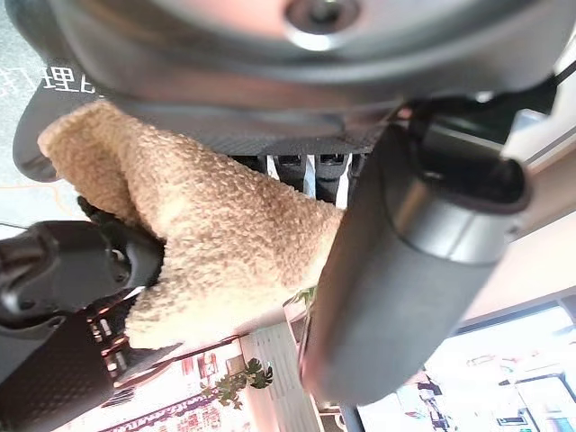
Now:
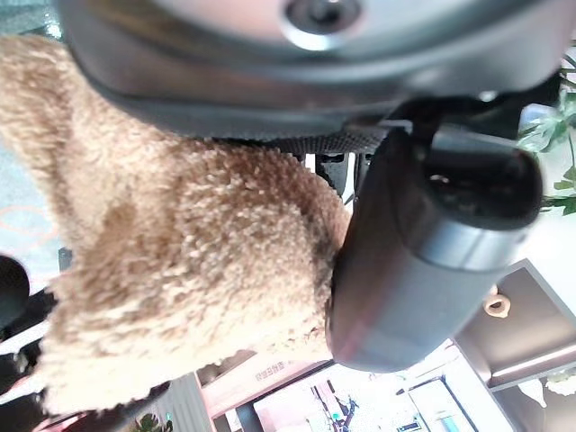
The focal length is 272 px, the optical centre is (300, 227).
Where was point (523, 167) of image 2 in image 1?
on the gripper
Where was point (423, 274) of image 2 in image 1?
on the gripper
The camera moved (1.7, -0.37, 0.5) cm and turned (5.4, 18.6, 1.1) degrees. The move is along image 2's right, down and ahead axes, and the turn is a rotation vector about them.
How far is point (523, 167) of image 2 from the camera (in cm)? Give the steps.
Same point in image 1: it moves with the camera, so can't triangulate
Estimated depth ≈ 5.5 cm
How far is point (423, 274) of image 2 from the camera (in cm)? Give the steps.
Same point in image 1: it moves with the camera, so can't triangulate
Estimated depth ≈ 6.0 cm
